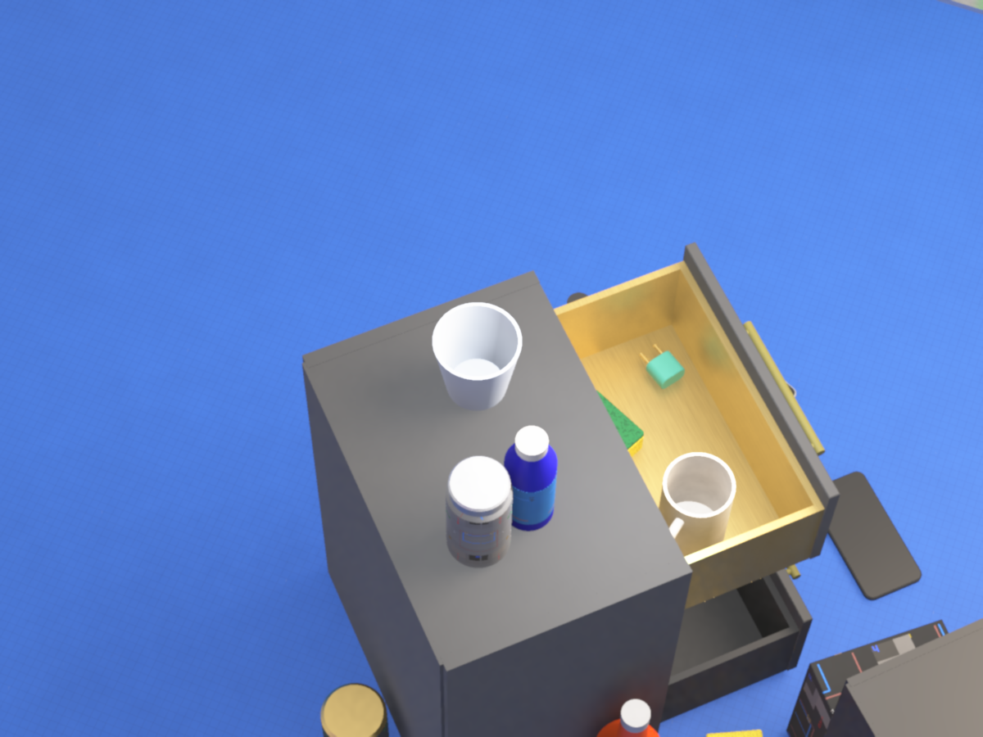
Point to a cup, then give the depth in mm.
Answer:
(477, 354), 2254 mm

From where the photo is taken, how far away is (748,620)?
104.49 inches

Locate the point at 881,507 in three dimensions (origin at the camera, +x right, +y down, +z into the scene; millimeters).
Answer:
(475, 169, 2742)

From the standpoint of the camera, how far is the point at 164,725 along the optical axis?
8.538 feet

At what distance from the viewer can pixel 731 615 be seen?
8.717 feet

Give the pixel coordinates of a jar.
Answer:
[478,512]

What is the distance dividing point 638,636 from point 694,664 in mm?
405

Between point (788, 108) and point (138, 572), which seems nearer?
point (138, 572)

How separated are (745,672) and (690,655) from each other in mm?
85

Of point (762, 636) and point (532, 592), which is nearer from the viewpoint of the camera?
point (532, 592)

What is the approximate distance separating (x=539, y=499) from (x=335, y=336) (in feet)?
2.64

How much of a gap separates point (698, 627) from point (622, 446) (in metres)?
0.50

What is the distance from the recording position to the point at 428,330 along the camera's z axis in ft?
7.48

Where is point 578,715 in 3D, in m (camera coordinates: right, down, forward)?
(0.092, 0.364, 2.363)

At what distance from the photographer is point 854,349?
286.1 cm

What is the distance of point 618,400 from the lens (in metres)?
2.43

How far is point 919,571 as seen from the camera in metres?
2.70

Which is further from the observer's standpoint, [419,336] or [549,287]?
[549,287]

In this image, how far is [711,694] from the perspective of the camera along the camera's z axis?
8.472ft
